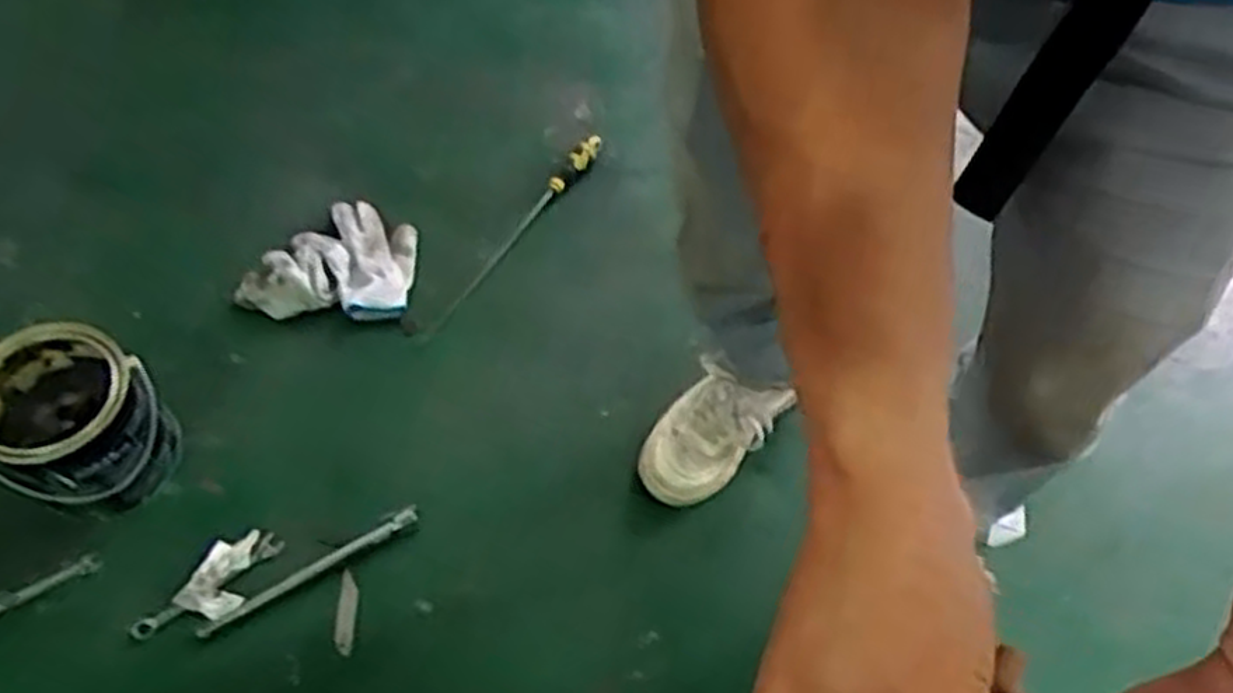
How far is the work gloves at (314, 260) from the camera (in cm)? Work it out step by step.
Opposite edges: (242, 277), (415, 277)
True size parallel to the image plane ≈ 22.5 cm
Size in the image = 415 - 242 = 173 px
Focal length ≈ 1050 px
Depth = focal length · true size / size in the image = 1050 · 22.5 / 173 = 136.6 cm
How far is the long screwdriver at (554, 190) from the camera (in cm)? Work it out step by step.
Opposite edges: (603, 142), (420, 334)
True size parallel to the image plane ≈ 35.7 cm
Size in the image = √((603 - 420)² + (334 - 142)²) = 265 px
Depth = focal length · true size / size in the image = 1050 · 35.7 / 265 = 141.5 cm
